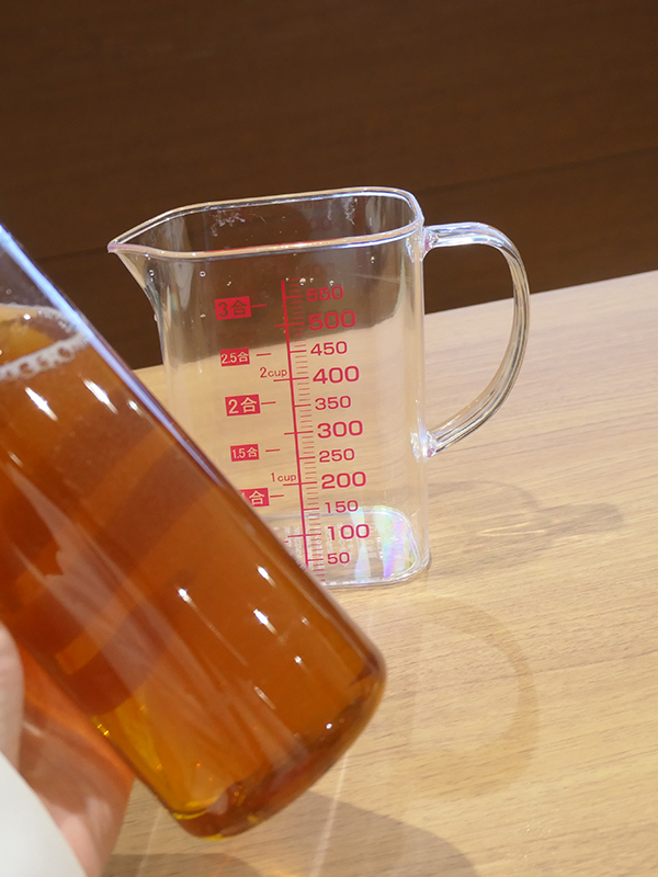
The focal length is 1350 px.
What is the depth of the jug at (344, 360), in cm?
49.4
